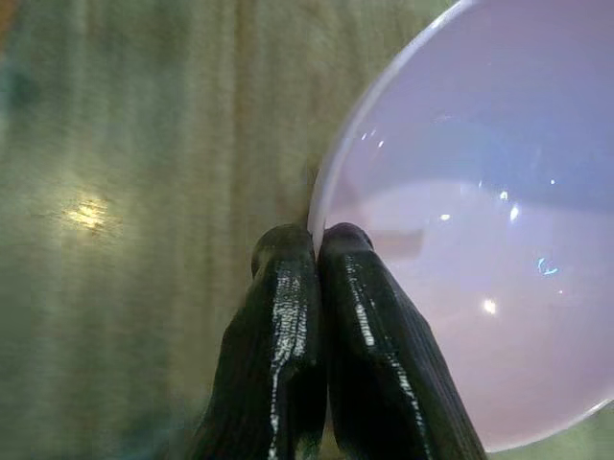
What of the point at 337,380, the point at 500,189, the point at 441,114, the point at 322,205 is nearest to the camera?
the point at 337,380

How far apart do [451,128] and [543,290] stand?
0.248 feet

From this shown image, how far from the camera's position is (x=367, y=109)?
8.9 cm

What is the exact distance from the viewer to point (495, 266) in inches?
5.94

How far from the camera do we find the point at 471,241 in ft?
0.49

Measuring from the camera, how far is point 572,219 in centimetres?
15.3

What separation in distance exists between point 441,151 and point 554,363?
0.09 metres

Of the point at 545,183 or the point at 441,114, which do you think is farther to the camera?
the point at 545,183

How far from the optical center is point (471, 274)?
148 millimetres

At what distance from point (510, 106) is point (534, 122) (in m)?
0.01

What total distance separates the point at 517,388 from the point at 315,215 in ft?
0.34

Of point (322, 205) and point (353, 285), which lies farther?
point (322, 205)

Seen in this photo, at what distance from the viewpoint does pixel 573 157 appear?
14.6 cm

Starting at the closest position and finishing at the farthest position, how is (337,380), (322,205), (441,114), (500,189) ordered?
(337,380)
(322,205)
(441,114)
(500,189)

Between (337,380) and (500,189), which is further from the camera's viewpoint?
(500,189)

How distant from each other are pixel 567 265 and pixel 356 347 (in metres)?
0.13

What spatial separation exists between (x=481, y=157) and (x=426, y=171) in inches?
0.91

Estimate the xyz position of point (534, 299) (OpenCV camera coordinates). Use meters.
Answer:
(0.089, 0.029, 0.152)

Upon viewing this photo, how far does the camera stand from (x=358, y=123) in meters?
0.09

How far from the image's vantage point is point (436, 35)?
0.09m

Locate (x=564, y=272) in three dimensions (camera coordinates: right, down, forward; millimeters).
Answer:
(101, 19, 153)

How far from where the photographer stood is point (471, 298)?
14.8 centimetres

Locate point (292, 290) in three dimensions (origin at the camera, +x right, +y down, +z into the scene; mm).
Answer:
(-2, 11, 66)
